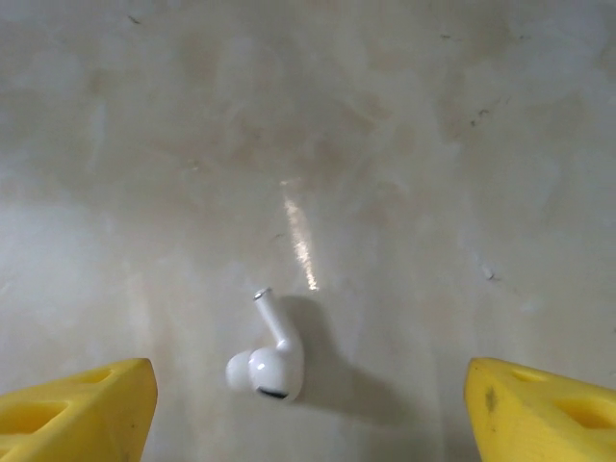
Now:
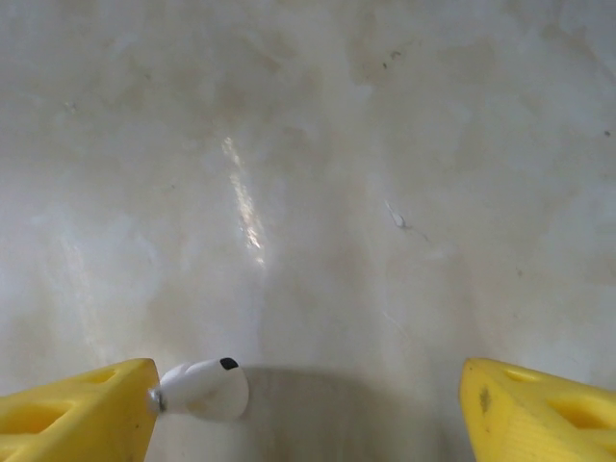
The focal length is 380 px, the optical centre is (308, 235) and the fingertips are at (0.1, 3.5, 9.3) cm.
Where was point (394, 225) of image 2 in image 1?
[483, 277]
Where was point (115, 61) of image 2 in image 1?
[230, 124]
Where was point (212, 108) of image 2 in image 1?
[312, 165]
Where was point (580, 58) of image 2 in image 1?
out of view
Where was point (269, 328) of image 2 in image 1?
[362, 369]
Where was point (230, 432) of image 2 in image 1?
out of view
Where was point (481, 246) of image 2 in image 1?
[572, 301]
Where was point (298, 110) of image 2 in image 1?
[391, 166]
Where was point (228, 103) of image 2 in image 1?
[327, 160]
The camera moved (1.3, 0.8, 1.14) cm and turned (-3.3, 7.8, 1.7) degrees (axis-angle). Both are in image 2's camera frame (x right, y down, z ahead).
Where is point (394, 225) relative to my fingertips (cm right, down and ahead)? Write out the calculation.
Same point in image 1: (483, 277)
Lens distortion: small
With the camera's turn undone = (483, 277) rotated by (3.3, -7.8, -1.7) degrees = (424, 249)
Shift in x = 424 − 394 = 30 px
Pixels from centre = 424 − 308 = 116 px
Depth = (focal length × move right − pixels from centre × move ahead) / shift = (380 × 1.3 − 116 × 1.14) / 30 = (494 − 132.24) / 30 = 361.76 / 30 = 12.1 cm
Right of the camera = (x − centre x) × depth / focal length = (394 − 308) × 12.1 / 380 = 2.7 cm
Down from the camera = (y − centre y) × depth / focal length = (225 − 235) × 12.1 / 380 = -0.3 cm
From the fingertips = (right, down, depth) − fingertips = (2.7, -0.3, 12.1) − (0.1, 3.5, 9.3) = (2.6, -3.8, 2.8) cm
Between the fingers? no
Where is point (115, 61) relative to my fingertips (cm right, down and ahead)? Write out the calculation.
Same point in image 1: (230, 124)
Lens distortion: small
With the camera's turn undone = (230, 124) rotated by (3.3, -7.8, -1.7) degrees = (168, 98)
Shift in x = 168 − 115 = 53 px
Pixels from centre = 168 − 308 = -140 px
Depth = (focal length × move right − pixels from centre × move ahead) / shift = (380 × 1.3 − (-140) × 1.14) / 53 = (494 − (-159.6)) / 53 = 653.6 / 53 = 12.3 cm
Right of the camera = (x − centre x) × depth / focal length = (115 − 308) × 12.3 / 380 = -6.2 cm
Down from the camera = (y − centre y) × depth / focal length = (61 − 235) × 12.3 / 380 = -5.6 cm
From the fingertips = (right, down, depth) − fingertips = (-6.2, -5.6, 12.3) − (0.1, 3.5, 9.3) = (-6.3, -9.1, 3.0) cm
Between the fingers? no
